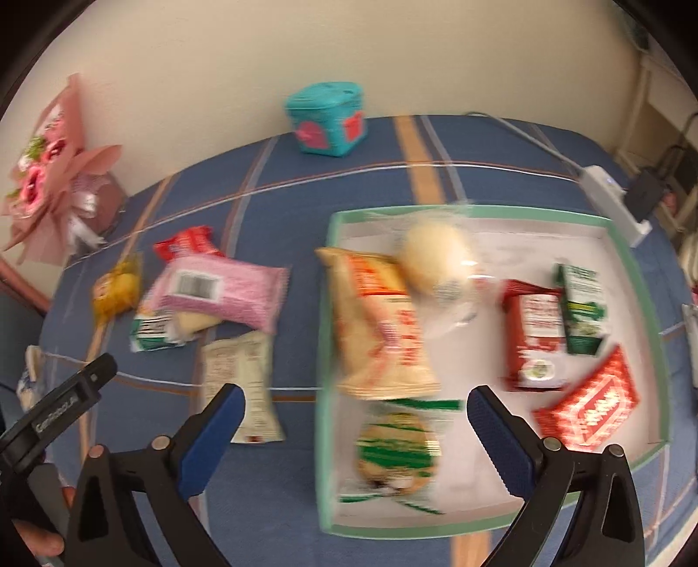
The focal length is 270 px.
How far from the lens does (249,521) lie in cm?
14.0

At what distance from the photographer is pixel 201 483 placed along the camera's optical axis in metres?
0.059

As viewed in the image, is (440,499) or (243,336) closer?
(440,499)

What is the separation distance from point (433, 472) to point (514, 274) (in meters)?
0.163

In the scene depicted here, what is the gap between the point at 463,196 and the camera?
0.763 feet

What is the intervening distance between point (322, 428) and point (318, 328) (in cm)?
7.9

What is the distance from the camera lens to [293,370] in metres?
0.189

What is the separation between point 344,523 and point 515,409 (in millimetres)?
134

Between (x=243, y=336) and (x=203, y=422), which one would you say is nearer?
(x=203, y=422)

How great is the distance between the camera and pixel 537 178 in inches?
9.33

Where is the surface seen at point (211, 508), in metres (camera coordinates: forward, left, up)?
(0.146, 0.113, -0.160)

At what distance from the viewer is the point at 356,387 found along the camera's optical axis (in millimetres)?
138

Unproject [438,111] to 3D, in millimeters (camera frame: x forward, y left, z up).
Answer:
(323, -133, 307)

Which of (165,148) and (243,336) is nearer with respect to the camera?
(243,336)

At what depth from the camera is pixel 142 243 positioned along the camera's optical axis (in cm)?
29.8

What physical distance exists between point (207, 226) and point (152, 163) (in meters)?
0.298

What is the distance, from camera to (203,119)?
307 mm
